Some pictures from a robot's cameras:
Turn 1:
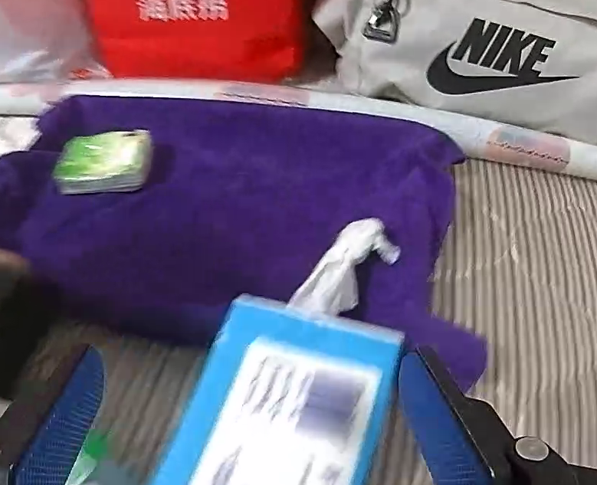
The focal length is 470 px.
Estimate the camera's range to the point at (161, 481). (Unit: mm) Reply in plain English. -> The point at (161, 481) sits 179 mm from the camera.
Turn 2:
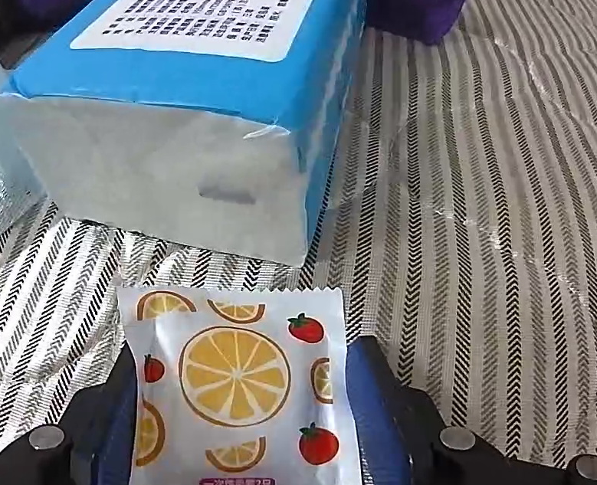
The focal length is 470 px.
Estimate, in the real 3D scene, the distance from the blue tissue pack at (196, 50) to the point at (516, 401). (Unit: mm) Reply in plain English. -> A straight line from the blue tissue pack at (196, 50) to the point at (516, 401) would be 127 mm long.
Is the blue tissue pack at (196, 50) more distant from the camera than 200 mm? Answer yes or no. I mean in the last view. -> No
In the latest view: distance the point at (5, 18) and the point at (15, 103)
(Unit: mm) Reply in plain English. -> The distance separating the point at (5, 18) and the point at (15, 103) is roughly 192 mm.
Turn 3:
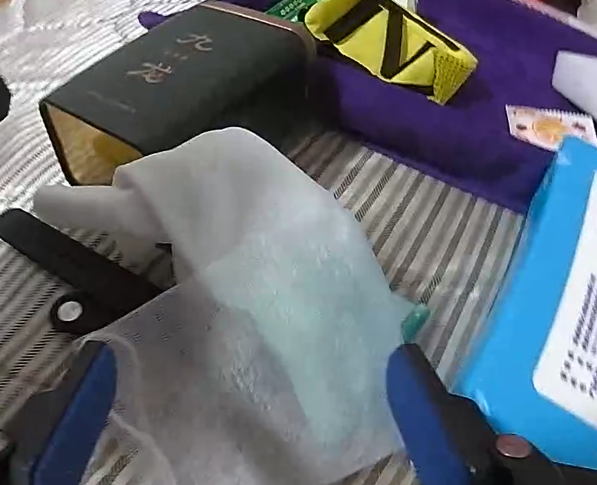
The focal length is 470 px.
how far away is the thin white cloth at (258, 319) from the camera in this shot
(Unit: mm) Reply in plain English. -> Along the camera's viewing axis, the thin white cloth at (258, 319) is 148 mm out.
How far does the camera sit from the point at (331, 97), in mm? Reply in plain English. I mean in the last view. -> Along the camera's viewing axis, the point at (331, 97) is 247 mm out.
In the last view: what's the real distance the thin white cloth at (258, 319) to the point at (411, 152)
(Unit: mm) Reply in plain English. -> The 3D distance between the thin white cloth at (258, 319) and the point at (411, 152) comes to 145 mm.
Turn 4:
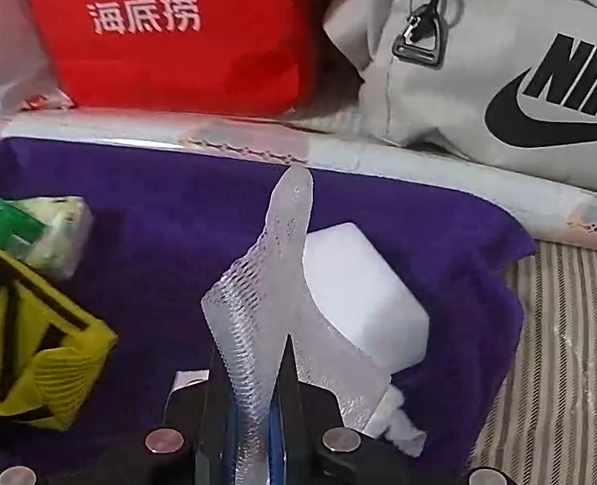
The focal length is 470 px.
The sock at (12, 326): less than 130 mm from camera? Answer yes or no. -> No
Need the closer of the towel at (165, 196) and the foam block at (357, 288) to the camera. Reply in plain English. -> Comparing the towel at (165, 196) with the foam block at (357, 288), the nearer to the camera is the foam block.
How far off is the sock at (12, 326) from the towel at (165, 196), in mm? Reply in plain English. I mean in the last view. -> A straight line from the towel at (165, 196) to the sock at (12, 326) would be 123 mm long.
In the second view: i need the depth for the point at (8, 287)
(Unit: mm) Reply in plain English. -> The camera is separated from the point at (8, 287) by 139 mm.
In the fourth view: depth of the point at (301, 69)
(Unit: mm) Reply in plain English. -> The distance between the lens and the point at (301, 69) is 325 mm.
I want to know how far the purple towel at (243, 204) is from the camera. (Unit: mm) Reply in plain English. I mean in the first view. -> From where the picture was taken, the purple towel at (243, 204) is about 362 mm away.
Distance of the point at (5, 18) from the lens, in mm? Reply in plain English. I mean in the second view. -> The depth at the point at (5, 18) is 232 mm.
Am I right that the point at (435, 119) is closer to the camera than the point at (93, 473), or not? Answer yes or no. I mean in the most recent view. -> No
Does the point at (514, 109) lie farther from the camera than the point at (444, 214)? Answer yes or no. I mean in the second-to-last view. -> Yes
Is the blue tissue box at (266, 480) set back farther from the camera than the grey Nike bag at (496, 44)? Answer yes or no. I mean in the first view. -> No
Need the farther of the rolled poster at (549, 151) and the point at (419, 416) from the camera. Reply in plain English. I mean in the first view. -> Looking at the rolled poster at (549, 151) and the point at (419, 416), the one further back is the rolled poster at (549, 151).
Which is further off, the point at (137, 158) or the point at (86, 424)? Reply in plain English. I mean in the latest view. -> Seen from the camera, of the point at (137, 158) and the point at (86, 424) the further one is the point at (137, 158).
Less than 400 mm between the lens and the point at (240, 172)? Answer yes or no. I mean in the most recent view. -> Yes
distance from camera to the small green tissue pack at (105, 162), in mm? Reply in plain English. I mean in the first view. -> The z-distance from the camera to the small green tissue pack at (105, 162) is 360 mm.
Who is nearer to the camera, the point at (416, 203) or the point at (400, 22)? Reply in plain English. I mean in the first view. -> Comparing the point at (416, 203) with the point at (400, 22), the nearer to the camera is the point at (416, 203).
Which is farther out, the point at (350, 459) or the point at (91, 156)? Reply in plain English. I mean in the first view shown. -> As for the point at (350, 459) and the point at (91, 156), the farther away is the point at (91, 156).
